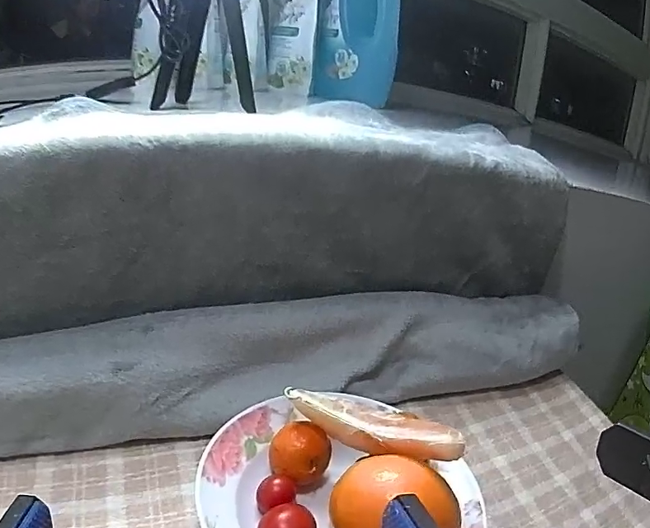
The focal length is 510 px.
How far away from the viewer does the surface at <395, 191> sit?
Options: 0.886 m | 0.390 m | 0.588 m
0.390 m
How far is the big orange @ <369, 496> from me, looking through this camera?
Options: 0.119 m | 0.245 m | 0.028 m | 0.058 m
0.245 m
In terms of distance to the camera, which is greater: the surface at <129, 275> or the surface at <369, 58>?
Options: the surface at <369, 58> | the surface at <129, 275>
the surface at <369, 58>
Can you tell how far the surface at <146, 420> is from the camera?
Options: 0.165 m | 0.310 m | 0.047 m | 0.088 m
0.310 m
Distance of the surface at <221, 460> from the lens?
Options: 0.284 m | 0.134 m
0.284 m
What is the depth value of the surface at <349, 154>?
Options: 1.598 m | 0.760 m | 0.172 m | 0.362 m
0.362 m
